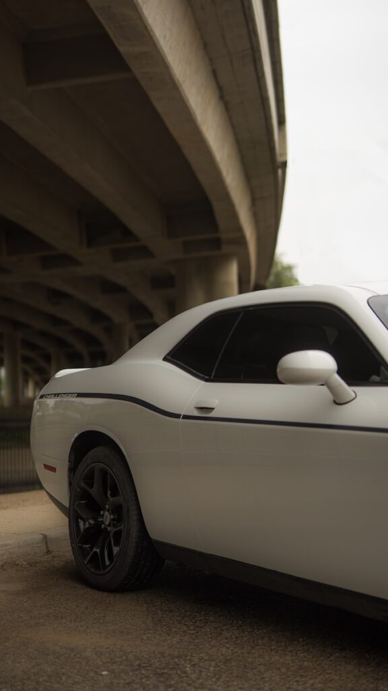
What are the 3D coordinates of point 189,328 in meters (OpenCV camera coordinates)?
(-0.03, -0.09, 4.84)

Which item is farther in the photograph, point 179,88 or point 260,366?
point 179,88

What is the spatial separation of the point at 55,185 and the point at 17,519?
50.5 ft

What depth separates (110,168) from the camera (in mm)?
18172

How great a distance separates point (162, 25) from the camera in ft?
36.7

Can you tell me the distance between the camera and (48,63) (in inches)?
521

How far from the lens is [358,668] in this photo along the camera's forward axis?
139 inches

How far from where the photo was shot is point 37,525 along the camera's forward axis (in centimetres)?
684

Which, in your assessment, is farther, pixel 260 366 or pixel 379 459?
pixel 260 366

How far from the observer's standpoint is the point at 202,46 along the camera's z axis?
13656mm

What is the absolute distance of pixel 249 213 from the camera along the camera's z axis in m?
24.1

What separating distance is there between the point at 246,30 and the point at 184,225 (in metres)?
11.0

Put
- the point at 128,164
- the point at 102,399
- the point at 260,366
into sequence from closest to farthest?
1. the point at 260,366
2. the point at 102,399
3. the point at 128,164

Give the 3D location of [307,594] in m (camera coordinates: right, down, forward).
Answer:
(0.50, 1.10, 3.73)

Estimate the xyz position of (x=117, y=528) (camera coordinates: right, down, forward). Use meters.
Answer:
(-0.44, 1.05, 4.86)

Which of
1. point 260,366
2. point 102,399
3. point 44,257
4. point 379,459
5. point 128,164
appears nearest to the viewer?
point 379,459

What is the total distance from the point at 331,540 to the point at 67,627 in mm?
1511

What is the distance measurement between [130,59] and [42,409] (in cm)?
739

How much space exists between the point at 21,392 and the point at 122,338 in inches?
1019

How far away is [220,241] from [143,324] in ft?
127

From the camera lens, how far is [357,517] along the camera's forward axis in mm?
3445

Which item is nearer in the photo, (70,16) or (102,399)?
(102,399)

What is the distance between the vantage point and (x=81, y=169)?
17297 millimetres
